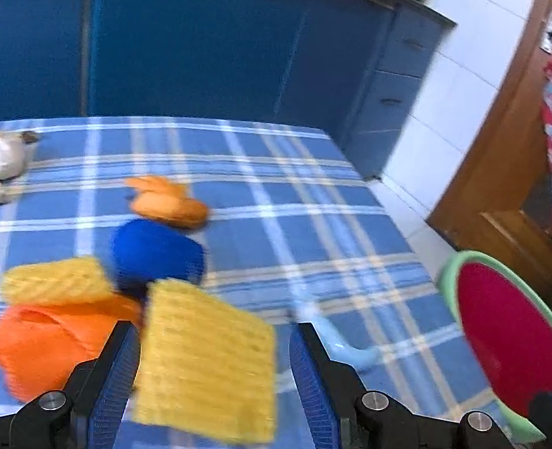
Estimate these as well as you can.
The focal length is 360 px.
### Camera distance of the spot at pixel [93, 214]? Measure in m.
about 0.265 meters

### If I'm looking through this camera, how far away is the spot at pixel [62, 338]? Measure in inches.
about 5.8 inches

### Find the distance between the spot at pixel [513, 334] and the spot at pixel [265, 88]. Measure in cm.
about 71.1 centimeters

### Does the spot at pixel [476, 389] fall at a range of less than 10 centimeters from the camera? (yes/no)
no

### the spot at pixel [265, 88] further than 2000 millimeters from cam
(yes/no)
no

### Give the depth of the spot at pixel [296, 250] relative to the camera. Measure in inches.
about 11.8 inches

